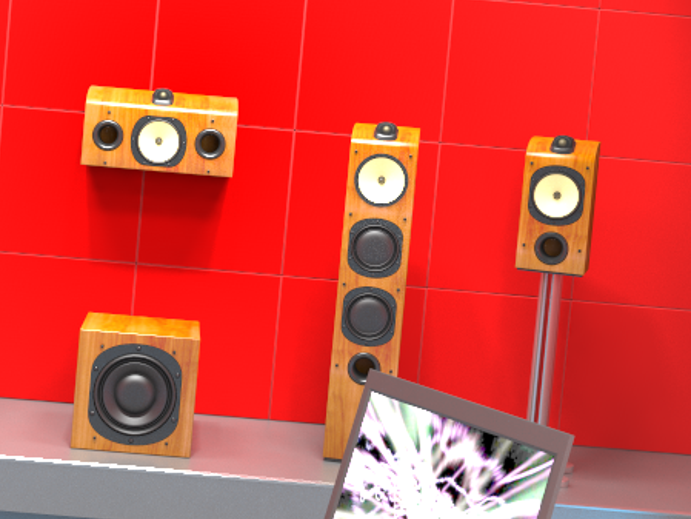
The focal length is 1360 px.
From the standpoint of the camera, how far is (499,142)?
4.73m

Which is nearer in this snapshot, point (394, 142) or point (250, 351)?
point (394, 142)

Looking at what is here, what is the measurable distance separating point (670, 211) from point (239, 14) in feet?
5.33

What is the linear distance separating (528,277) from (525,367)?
1.01 feet

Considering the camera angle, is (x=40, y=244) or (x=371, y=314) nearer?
(x=371, y=314)

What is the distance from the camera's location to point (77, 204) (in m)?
4.59

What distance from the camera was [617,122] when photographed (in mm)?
4771

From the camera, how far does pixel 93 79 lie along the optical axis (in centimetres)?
454

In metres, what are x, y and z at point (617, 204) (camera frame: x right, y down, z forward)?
(0.93, -0.19, 4.80)

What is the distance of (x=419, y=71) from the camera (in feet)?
15.3

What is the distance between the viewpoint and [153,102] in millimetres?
4368

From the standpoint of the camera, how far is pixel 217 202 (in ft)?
15.2

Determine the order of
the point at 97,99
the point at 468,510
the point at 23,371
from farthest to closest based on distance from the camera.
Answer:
the point at 23,371 → the point at 97,99 → the point at 468,510

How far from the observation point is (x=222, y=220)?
4.65 meters

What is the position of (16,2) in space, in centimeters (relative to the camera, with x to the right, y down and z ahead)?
(-111, -87, 449)

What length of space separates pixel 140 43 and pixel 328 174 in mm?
780

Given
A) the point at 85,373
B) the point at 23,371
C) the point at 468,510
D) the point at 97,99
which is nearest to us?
the point at 468,510

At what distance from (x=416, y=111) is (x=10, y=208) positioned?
143 centimetres

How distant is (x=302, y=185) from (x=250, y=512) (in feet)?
3.98

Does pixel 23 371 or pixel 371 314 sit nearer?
pixel 371 314

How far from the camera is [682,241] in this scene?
15.9ft

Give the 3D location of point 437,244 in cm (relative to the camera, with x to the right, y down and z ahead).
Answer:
(31, -6, 474)

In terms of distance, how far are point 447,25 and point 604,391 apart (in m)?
1.37
